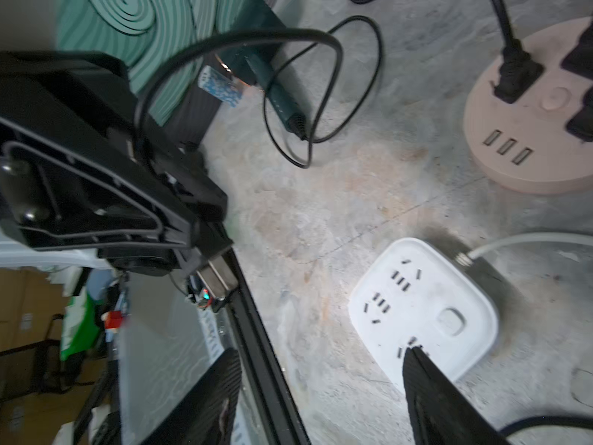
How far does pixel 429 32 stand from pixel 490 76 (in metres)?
0.11

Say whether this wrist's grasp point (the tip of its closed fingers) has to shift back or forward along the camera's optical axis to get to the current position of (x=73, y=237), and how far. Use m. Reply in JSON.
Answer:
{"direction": "forward", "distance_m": 0.024}

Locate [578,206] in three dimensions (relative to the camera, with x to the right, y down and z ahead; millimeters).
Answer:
(198, -10, 160)

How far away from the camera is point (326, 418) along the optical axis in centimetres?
25.9

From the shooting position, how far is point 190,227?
0.339 ft

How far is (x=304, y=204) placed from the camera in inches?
13.23

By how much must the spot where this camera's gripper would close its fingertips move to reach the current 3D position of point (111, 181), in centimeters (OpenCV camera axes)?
(-7.9, -6.5, 0.7)

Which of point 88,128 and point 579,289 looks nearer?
point 88,128

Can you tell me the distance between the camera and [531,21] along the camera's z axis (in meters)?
0.20

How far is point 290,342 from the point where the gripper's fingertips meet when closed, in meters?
0.23

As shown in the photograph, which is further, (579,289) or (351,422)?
(351,422)

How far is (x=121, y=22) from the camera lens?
1.542 ft

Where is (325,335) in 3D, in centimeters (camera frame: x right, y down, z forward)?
(3.3, 11.7, 27.7)

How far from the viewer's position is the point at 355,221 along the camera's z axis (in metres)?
0.28

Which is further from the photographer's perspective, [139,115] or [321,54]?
[321,54]

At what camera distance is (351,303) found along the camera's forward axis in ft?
0.76

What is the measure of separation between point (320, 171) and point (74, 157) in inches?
10.26

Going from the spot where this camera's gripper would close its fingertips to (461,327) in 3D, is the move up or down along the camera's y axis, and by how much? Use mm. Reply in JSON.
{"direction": "down", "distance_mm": 20}

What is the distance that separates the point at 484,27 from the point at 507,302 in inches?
9.21

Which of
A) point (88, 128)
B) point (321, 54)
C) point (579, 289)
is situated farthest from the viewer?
point (321, 54)

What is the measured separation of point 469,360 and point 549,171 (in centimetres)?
13.0

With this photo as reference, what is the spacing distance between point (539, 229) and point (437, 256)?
0.243 feet

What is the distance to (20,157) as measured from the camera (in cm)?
10.2

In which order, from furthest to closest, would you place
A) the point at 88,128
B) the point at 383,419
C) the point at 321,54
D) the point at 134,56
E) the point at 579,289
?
the point at 134,56
the point at 321,54
the point at 383,419
the point at 579,289
the point at 88,128

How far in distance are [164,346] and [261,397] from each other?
11.29 inches

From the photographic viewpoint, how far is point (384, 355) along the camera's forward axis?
203mm

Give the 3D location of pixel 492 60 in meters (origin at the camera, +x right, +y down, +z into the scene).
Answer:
(0.178, -0.138, 0.213)
